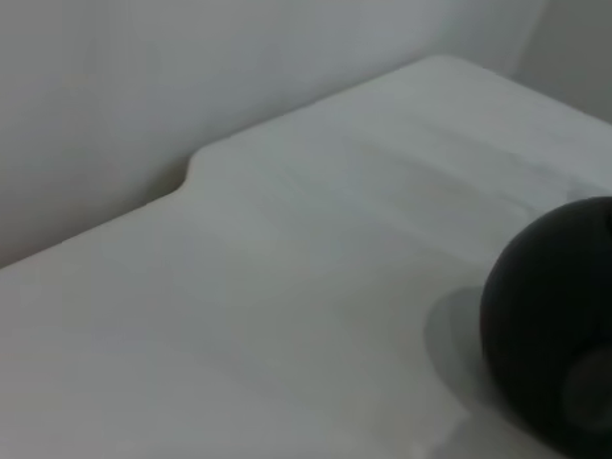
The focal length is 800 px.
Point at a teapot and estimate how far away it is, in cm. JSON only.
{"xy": [574, 333], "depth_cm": 30.7}
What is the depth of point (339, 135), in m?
0.555
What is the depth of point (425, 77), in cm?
67.6
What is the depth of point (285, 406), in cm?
33.5
